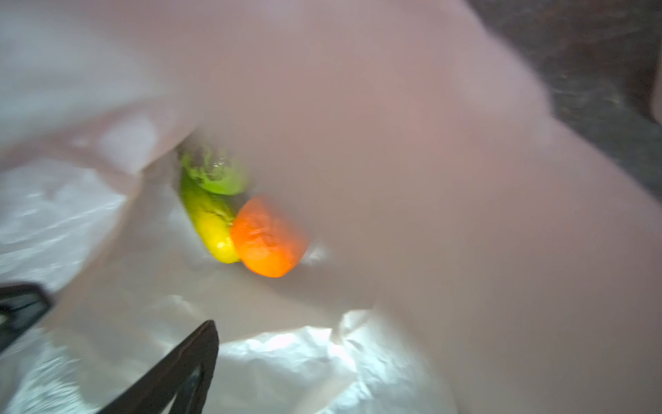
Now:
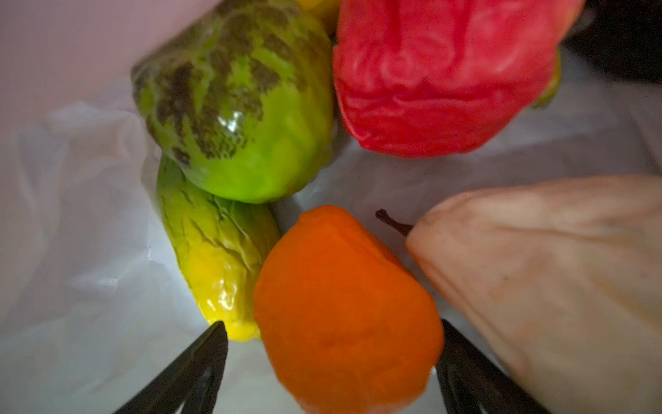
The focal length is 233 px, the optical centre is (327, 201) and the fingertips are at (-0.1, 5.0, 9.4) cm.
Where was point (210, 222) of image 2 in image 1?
[209, 202]
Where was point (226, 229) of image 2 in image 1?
[216, 205]
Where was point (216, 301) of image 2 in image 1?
[213, 238]
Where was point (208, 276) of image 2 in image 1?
[208, 227]
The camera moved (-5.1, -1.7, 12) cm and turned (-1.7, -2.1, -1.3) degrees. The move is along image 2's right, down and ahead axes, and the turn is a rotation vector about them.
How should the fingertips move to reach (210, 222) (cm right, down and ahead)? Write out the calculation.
Match in image 1: (209, 202)
Lens distortion: small
With the camera's turn undone = (209, 202) rotated by (1.7, 2.1, 1.3) degrees = (220, 193)
Shift in y = 193 - 222 = -29 px
Pixels from centre = 193 - 201 = -8 px
Depth = (focal length * move down - pixels from centre * move ahead) / shift = (233 * (-1.7) - (-8) * 12) / (-29) = (-396.1 - (-96)) / (-29) = -300.1 / (-29) = 10.3 cm
Right of the camera = (x - centre x) * depth / focal length = (210 - 327) * 10.3 / 233 = -5.2 cm
Down from the camera = (y - centre y) * depth / focal length = (222 - 201) * 10.3 / 233 = 0.9 cm
Offset = (right, down, depth) - fingertips = (-5.2, 0.9, 10.3) - (-0.1, 5.0, 9.4) = (-5.1, -4.1, 0.9) cm
Between the fingers? no
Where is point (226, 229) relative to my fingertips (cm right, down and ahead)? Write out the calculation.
Match in image 1: (216, 205)
Lens distortion: small
With the camera's turn undone = (216, 205) rotated by (1.7, 2.1, 1.3) degrees = (226, 196)
Shift in y = 196 - 229 = -33 px
Pixels from centre = 196 - 201 = -5 px
Depth = (focal length * move down - pixels from centre * move ahead) / shift = (233 * (-1.7) - (-5) * 12) / (-33) = (-396.1 - (-60)) / (-33) = -336.1 / (-33) = 10.2 cm
Right of the camera = (x - centre x) * depth / focal length = (226 - 327) * 10.2 / 233 = -4.4 cm
Down from the camera = (y - centre y) * depth / focal length = (229 - 201) * 10.2 / 233 = 1.2 cm
Offset = (right, down, depth) - fingertips = (-4.4, 1.2, 10.2) - (-0.1, 5.0, 9.4) = (-4.3, -3.8, 0.8) cm
Between the fingers? no
